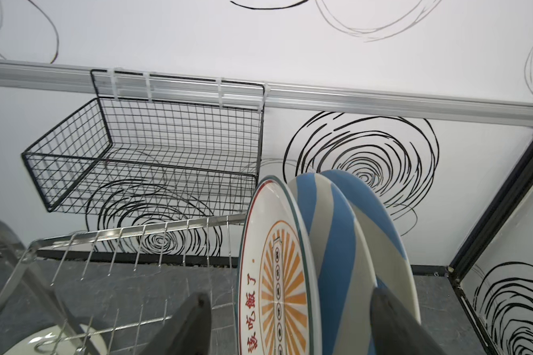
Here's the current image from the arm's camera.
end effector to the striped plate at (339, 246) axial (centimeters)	7
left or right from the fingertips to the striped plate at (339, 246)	right
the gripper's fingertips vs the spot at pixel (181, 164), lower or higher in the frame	lower
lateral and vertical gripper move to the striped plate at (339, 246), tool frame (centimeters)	4 right; 5 down
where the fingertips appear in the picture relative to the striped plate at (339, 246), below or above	below
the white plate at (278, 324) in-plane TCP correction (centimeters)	1 left; 13 down
